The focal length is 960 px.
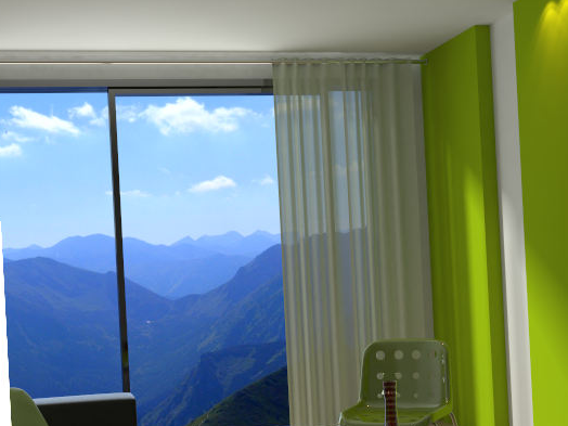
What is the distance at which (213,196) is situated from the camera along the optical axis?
12807 mm

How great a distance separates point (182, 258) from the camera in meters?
12.7

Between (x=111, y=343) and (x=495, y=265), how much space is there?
741 cm

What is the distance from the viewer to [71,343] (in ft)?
40.4

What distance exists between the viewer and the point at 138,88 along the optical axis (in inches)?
259

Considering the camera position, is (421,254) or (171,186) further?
(171,186)

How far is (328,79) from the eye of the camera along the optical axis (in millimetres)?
6758

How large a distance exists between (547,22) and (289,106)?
1959mm

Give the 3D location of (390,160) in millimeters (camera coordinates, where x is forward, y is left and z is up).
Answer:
(6859, -754, 365)

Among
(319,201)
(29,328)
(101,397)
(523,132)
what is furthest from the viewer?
(29,328)

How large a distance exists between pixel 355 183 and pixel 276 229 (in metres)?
6.04

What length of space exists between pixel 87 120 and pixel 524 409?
8.18 m

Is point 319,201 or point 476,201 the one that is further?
point 319,201

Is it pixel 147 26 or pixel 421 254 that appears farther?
pixel 421 254

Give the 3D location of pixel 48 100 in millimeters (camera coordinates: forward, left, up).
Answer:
(12465, 3046, 1451)

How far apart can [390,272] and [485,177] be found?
1.04 meters

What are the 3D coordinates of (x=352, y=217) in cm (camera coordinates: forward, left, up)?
(678, -48, -3)

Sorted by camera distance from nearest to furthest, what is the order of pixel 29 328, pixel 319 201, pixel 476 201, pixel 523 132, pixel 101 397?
pixel 101 397
pixel 523 132
pixel 476 201
pixel 319 201
pixel 29 328

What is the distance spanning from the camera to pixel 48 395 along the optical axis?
12.2 m

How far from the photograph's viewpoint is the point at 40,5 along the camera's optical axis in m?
5.26

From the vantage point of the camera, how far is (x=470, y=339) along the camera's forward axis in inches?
251

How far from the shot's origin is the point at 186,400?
41.4 ft

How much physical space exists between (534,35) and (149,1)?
2.16m
